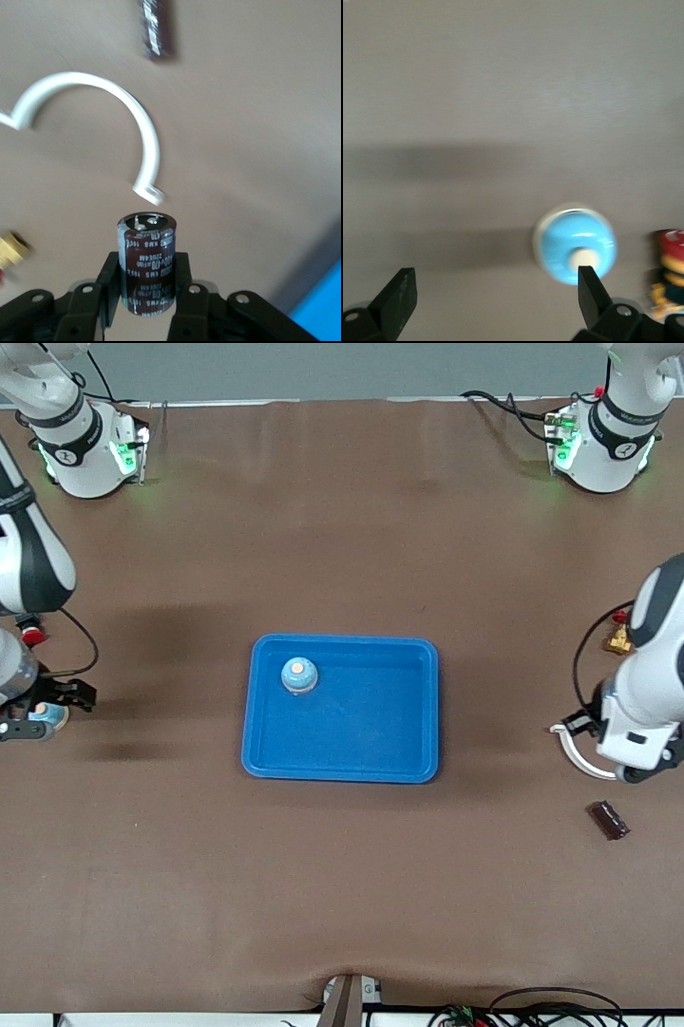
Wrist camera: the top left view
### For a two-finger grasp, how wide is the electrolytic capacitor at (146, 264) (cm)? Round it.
I'd put it at 3 cm.

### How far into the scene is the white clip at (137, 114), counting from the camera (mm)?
It's roughly 276 mm from the lens.

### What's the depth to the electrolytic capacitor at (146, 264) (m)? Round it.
Somewhere near 0.13 m.

